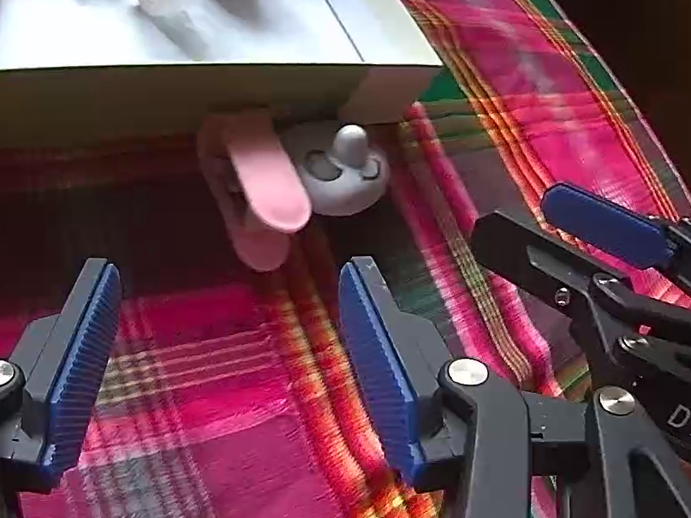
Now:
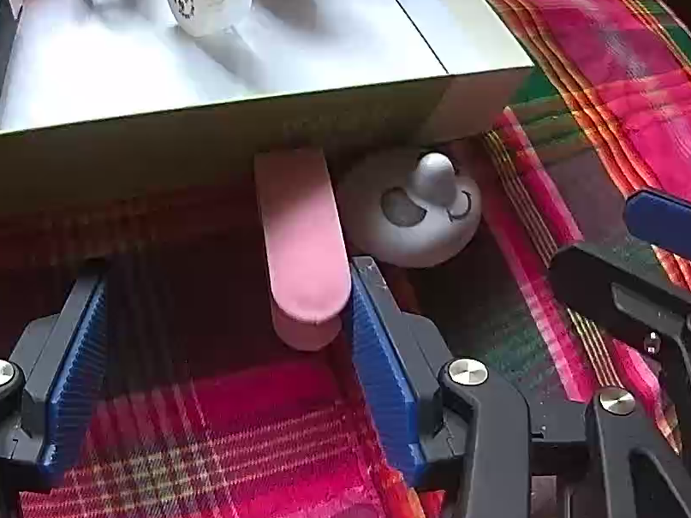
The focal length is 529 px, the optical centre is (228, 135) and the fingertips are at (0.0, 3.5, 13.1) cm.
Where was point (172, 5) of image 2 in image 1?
out of view
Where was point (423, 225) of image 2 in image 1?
[339, 181]
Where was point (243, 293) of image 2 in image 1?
[190, 227]
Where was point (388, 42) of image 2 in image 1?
[317, 36]
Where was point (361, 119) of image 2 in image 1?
[293, 94]
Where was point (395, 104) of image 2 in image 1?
[321, 84]
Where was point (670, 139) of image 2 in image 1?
[569, 147]
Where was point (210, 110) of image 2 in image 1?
[176, 69]
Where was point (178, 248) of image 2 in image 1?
[134, 187]
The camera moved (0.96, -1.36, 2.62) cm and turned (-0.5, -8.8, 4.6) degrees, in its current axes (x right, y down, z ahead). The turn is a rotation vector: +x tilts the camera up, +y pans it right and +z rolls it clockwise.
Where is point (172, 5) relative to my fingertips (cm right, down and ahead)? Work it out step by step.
Match in image 1: out of view, so can't triangulate
Depth ≈ 18.0 cm
Right of the camera ≈ -2.0 cm
Down from the camera ≈ -4.6 cm
From the fingertips = (right, down, depth) − fingertips = (-2.0, -4.6, 18.0) − (0.0, 3.5, 13.1) = (-2.0, -8.1, 4.9) cm
Is that point where the fingertips would close? no
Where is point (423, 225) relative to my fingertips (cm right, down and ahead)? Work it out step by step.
Match in image 1: (339, 181)
Lens distortion: too large to triangulate
Depth ≈ 12.4 cm
Right of the camera ≈ 4.8 cm
Down from the camera ≈ 2.2 cm
From the fingertips = (right, down, depth) − fingertips = (4.8, 2.2, 12.4) − (0.0, 3.5, 13.1) = (4.8, -1.3, -0.7) cm
Is that point where the fingertips would close? maybe
